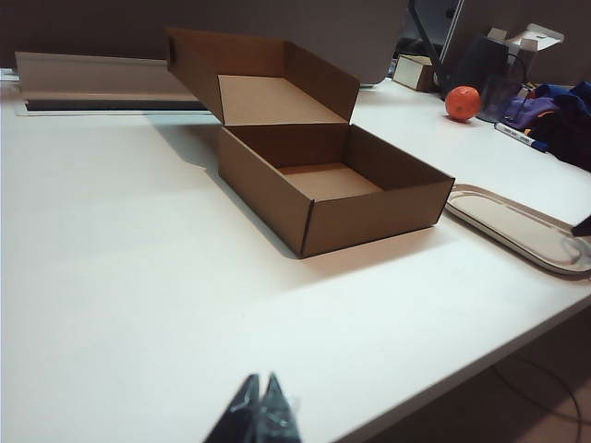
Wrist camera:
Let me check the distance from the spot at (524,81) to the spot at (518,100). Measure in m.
0.192 metres
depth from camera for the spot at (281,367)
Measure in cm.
28.9 centimetres
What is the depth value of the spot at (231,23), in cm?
77.7 centimetres
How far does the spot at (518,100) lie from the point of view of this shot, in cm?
103.2 centimetres
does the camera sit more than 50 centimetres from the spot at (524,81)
yes
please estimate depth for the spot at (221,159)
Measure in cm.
50.4 centimetres
